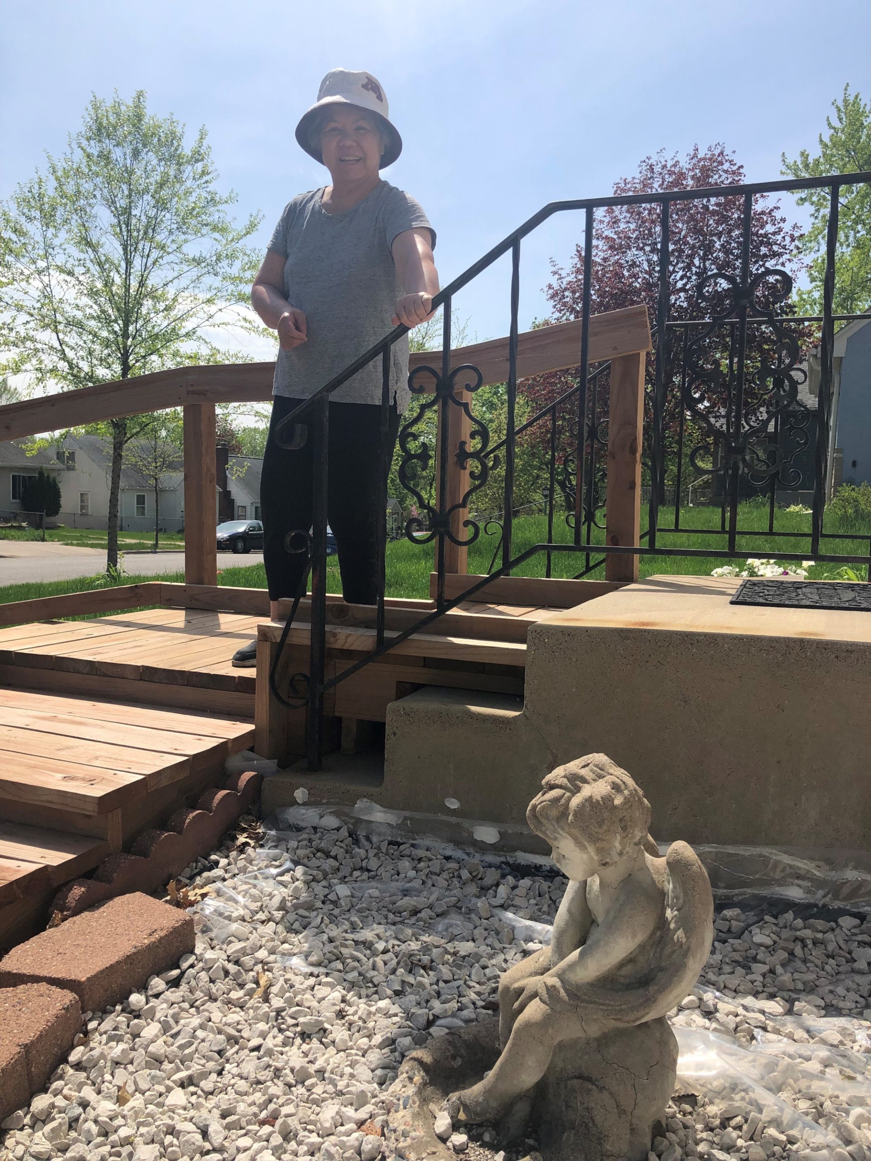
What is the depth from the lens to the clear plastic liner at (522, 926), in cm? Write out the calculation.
Edges: (492, 914), (551, 933)
True size parallel to the image plane ≈ 15.4 cm
Size in the image = sqrt((551 - 492)^2 + (933 - 914)^2) = 62 px
Focal length ≈ 810 px
Distance = focal length * true size / size in the image = 810 * 15.4 / 62 = 201.2 cm
